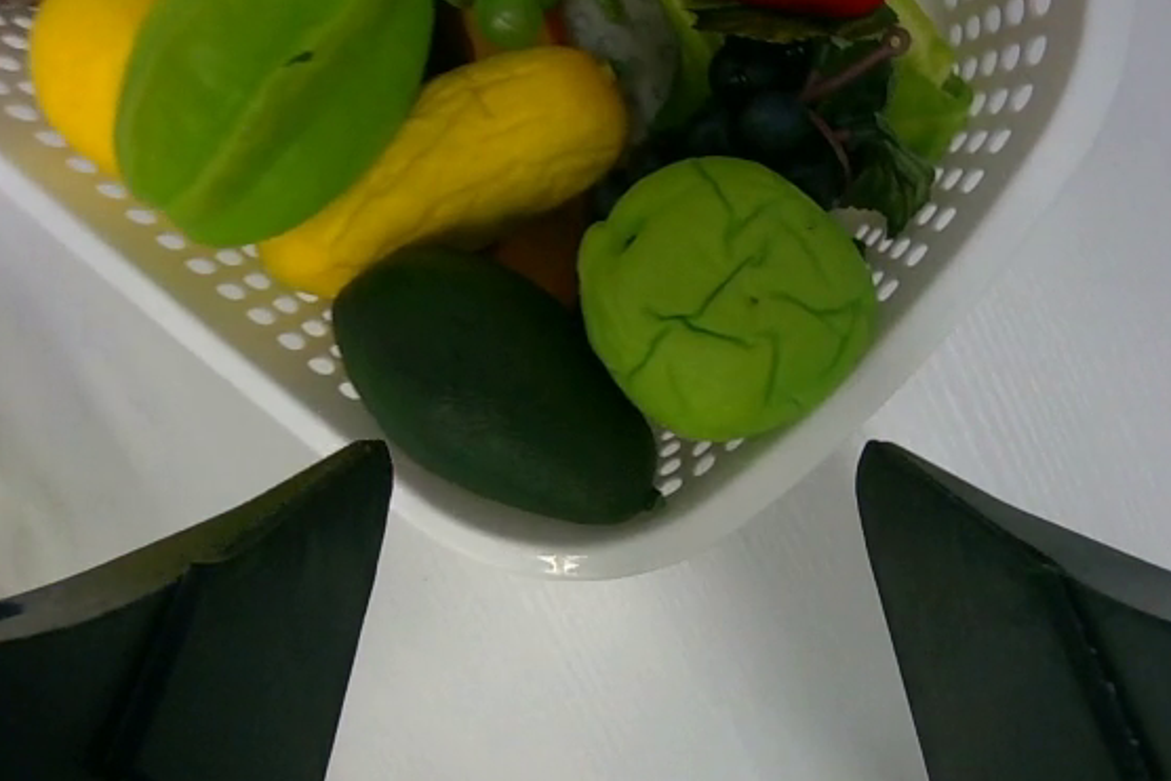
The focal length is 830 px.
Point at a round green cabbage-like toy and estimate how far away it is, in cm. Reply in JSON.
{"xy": [727, 293], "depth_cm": 17.9}
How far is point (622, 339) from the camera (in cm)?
18.9
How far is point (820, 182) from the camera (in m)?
0.219
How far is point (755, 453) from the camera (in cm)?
21.4
